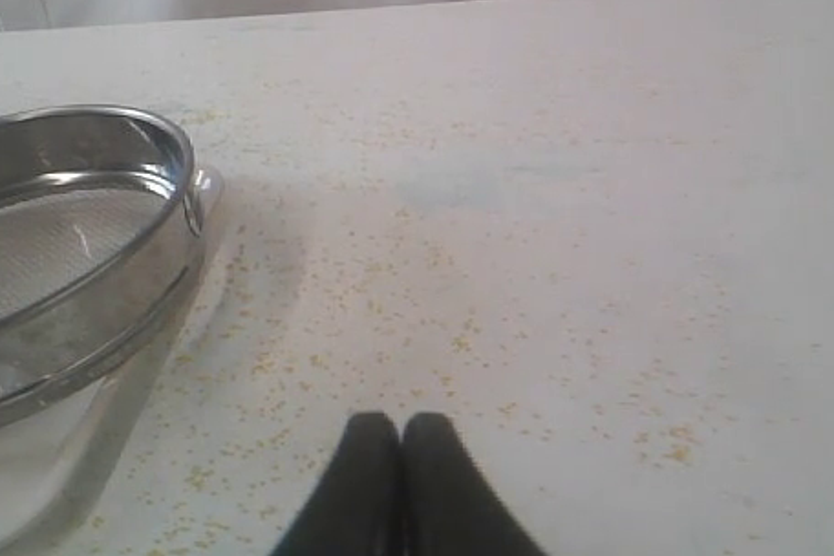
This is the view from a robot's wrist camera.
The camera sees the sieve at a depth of 468mm.
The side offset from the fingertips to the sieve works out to 194mm to the left.
